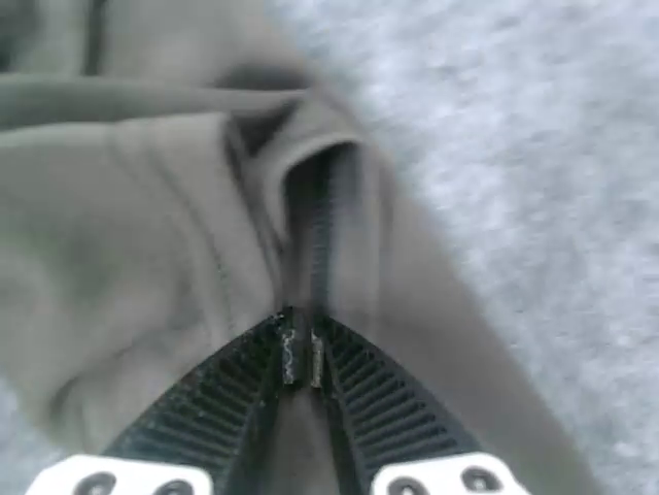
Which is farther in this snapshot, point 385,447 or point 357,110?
point 357,110

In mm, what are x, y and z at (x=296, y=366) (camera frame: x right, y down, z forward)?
(-8, 33, 124)

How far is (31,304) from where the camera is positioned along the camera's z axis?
13.8cm

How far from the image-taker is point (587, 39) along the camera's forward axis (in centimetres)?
14.9

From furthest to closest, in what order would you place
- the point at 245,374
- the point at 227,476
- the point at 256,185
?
the point at 256,185
the point at 245,374
the point at 227,476

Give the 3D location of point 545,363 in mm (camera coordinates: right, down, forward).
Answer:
(76, 42, 163)

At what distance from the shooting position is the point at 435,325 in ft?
0.479

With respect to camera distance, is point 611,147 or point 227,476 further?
point 611,147

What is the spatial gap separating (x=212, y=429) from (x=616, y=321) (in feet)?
0.464

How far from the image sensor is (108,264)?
0.457ft

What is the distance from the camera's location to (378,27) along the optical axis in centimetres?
15.0

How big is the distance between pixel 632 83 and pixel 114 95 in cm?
16.1

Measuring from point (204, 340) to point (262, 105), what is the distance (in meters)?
0.074

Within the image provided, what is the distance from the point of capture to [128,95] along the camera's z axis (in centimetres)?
13.7

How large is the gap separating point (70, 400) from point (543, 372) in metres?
0.156

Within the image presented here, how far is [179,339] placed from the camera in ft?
0.477

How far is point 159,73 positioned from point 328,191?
63 mm

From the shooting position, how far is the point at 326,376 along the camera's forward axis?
4.33 inches

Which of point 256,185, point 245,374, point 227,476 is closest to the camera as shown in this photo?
point 227,476

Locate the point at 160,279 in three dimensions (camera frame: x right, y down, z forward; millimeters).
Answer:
(-50, 11, 142)

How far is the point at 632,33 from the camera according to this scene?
148mm

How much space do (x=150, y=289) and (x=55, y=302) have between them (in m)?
0.027

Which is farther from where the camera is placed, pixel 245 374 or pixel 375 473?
pixel 245 374
